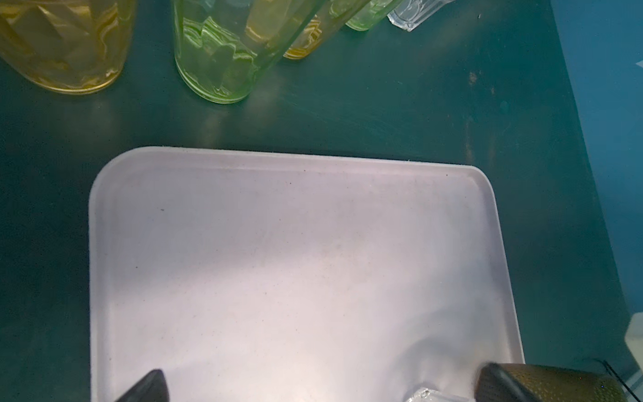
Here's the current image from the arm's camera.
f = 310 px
How far from the camera would you say the spot at pixel x=395, y=127 is in centimetres?
roughly 31.3 cm
Where along the depth axis is the spot at pixel x=141, y=160, counting from the camera in centimetres?
roughly 19.2 cm
Check the photo: how much farther is the spot at pixel x=476, y=278 than the spot at pixel x=361, y=198 in centimetres?
roughly 5.8 cm
How far is the spot at pixel x=476, y=278 away from the spot at pixel x=326, y=83 in centimetres?
roughly 24.7 cm
the camera and the spot at pixel x=125, y=255 less than 9 cm apart? (Y/N)
N
